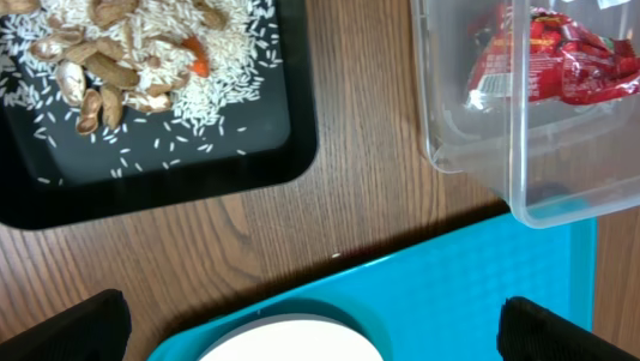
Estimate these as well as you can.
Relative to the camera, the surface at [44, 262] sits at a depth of 0.259 m.
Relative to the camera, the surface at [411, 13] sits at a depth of 0.263 m.
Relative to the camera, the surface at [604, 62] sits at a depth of 0.268 m.
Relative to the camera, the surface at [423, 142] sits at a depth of 0.298 m.
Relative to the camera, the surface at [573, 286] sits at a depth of 0.391 m.
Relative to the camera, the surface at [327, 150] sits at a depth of 0.282 m.
